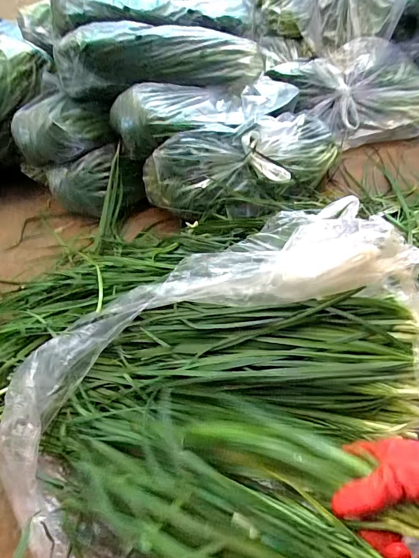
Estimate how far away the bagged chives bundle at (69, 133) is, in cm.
80.4
